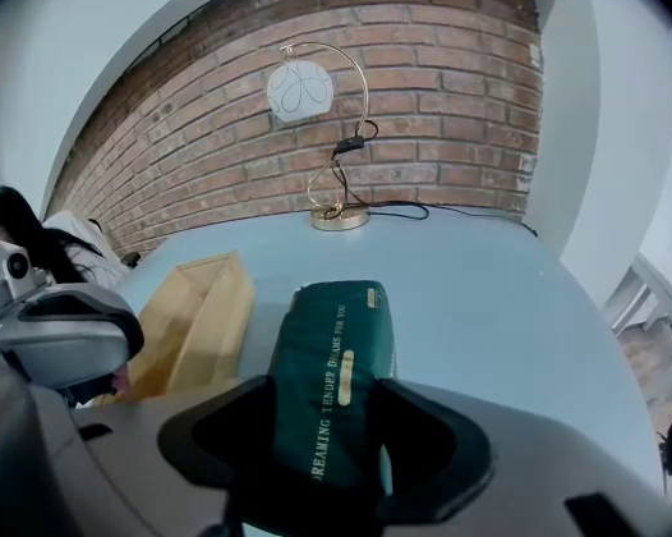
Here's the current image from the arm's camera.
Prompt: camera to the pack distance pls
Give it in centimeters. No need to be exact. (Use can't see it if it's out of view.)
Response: 11 centimetres.

